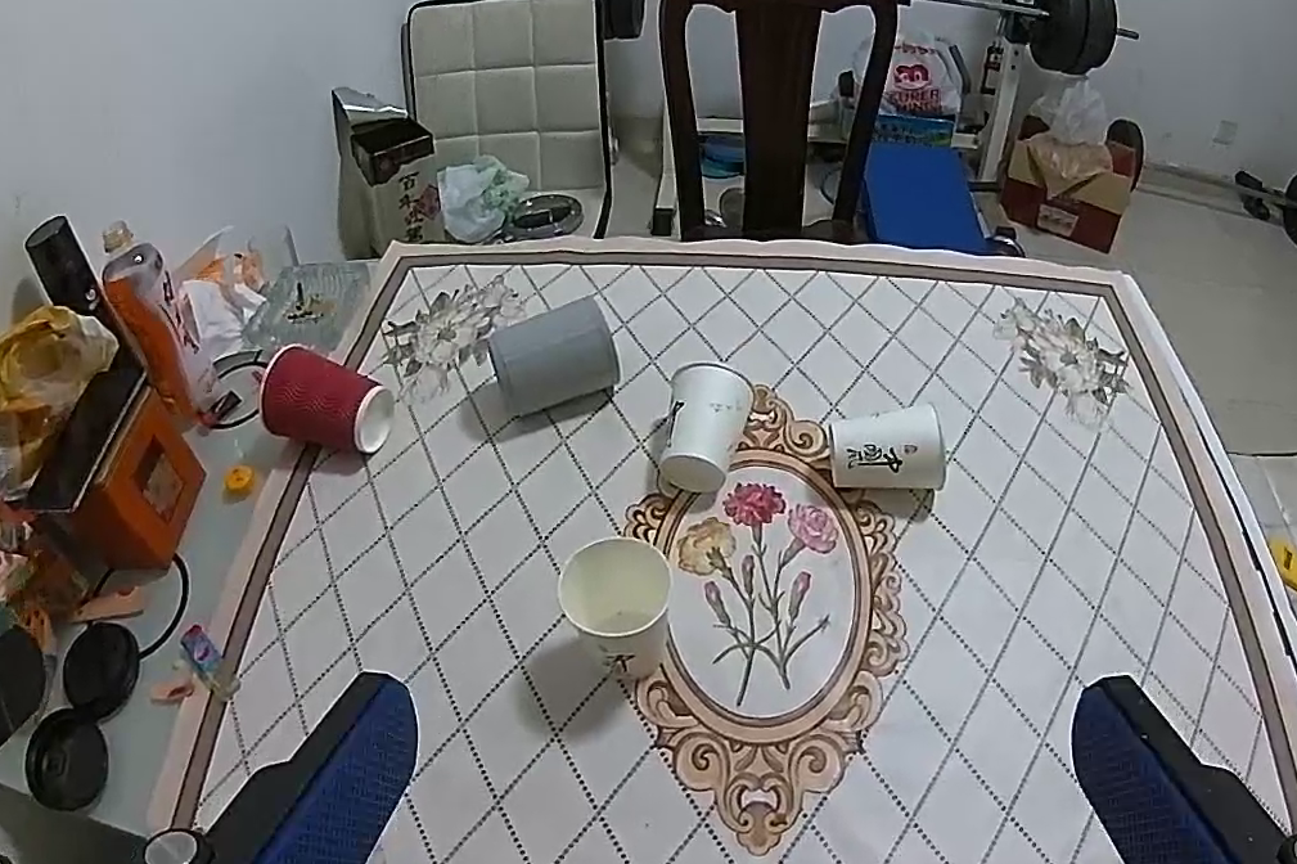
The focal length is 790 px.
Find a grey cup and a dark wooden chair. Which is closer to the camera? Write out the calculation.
Grey cup: at (553, 356), depth ~ 71.7 cm
Dark wooden chair: at (775, 97), depth ~ 142.8 cm
Comparison: 71.7 < 142.8
Closer: grey cup
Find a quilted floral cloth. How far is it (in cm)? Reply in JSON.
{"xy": [1007, 739], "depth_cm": 52.8}
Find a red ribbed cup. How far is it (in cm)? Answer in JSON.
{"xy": [325, 399], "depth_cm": 66.5}
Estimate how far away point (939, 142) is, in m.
2.263
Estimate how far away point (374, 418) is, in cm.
70.2
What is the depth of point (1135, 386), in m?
0.791
